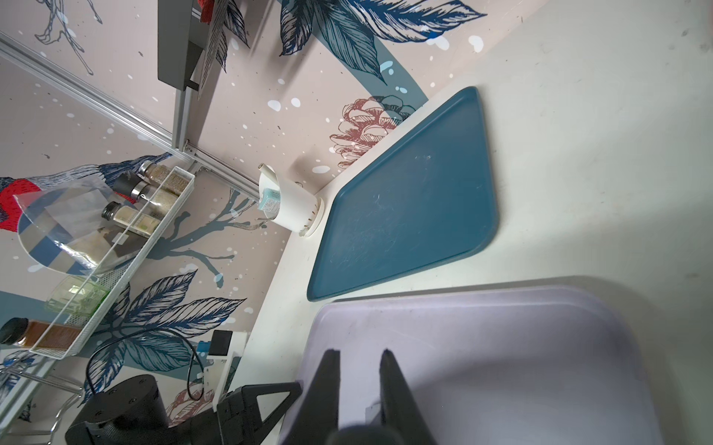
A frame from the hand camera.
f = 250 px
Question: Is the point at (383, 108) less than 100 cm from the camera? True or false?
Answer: true

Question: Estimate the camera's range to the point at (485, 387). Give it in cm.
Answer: 18.8 cm

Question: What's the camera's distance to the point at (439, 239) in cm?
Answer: 29.1 cm

